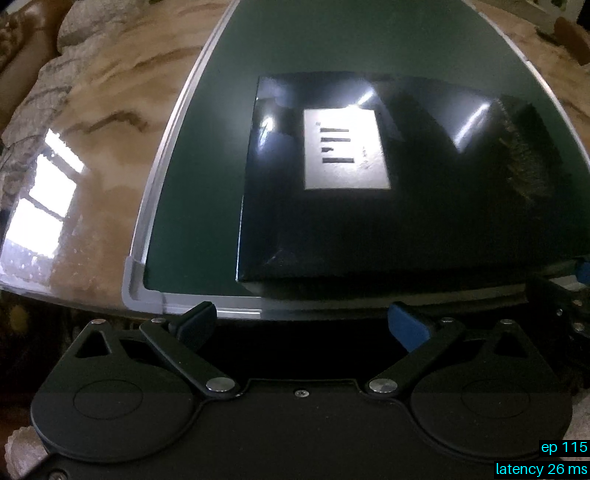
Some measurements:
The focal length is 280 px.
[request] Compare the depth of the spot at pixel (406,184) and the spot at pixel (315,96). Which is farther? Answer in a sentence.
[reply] Out of the spot at pixel (406,184) and the spot at pixel (315,96), the one further from the camera is the spot at pixel (315,96).
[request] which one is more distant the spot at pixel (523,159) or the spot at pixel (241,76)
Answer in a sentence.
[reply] Comparing how far the spot at pixel (523,159) and the spot at pixel (241,76) are from the camera, the farther is the spot at pixel (241,76).
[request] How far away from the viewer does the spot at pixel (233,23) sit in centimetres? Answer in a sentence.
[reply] From the lens, the spot at pixel (233,23) is about 34.3 cm away.
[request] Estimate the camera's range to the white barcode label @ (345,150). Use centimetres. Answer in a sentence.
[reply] Along the camera's viewing axis, the white barcode label @ (345,150) is 15.7 cm out.
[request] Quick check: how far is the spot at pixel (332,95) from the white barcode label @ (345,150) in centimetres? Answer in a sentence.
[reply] Measured in 3D, the distance from the spot at pixel (332,95) to the white barcode label @ (345,150) is 5.2 cm.
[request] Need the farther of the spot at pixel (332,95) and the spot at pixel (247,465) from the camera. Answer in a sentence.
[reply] Between the spot at pixel (332,95) and the spot at pixel (247,465), the object deeper in the scene is the spot at pixel (332,95).
